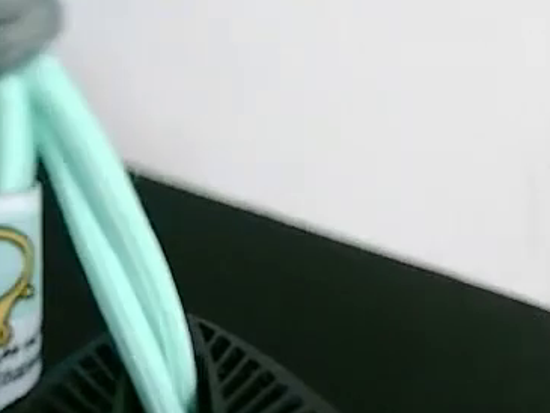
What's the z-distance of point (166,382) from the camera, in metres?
Approx. 0.113 metres.
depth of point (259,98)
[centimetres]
Approx. 32.8 centimetres.
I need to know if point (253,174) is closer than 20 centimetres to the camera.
No.
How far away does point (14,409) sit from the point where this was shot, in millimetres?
Approx. 102 millimetres.
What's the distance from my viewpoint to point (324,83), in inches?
Approx. 12.5 inches.
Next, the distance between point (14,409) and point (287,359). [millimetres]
Approx. 204 millimetres.
